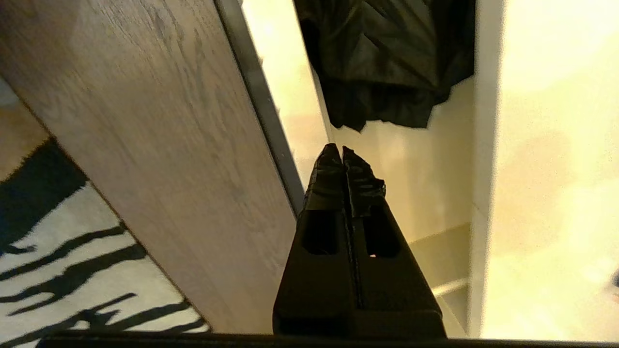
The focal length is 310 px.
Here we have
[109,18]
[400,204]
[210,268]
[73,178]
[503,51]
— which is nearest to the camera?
[503,51]

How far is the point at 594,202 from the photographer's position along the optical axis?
0.666 ft

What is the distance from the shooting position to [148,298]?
0.701 m

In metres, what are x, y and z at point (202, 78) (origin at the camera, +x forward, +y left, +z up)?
(0.509, 0.176, 0.157)

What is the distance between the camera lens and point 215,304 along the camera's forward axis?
0.760 metres

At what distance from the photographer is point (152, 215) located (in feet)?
1.995

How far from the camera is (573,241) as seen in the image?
8.76 inches

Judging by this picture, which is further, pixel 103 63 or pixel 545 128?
pixel 103 63

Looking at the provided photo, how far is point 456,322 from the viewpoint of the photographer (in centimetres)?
30.8

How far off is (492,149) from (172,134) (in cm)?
51.1

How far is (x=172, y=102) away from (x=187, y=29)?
119 mm

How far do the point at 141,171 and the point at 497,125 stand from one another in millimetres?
570

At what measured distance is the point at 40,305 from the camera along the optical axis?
0.644 m

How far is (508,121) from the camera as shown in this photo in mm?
152

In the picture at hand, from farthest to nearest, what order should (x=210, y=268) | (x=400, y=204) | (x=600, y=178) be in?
(x=210, y=268)
(x=400, y=204)
(x=600, y=178)

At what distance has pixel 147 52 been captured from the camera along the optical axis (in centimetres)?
47.4

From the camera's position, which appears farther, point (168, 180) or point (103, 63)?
point (168, 180)

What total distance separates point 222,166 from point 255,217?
13.9 cm

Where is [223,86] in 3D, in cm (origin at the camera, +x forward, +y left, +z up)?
(52.3, 14.5, 14.7)

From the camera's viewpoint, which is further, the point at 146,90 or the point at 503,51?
the point at 146,90

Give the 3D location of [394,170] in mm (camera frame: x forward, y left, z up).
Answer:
(331, -91, 4)

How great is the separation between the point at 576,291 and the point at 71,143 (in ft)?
2.260

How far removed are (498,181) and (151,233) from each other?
2.077 ft
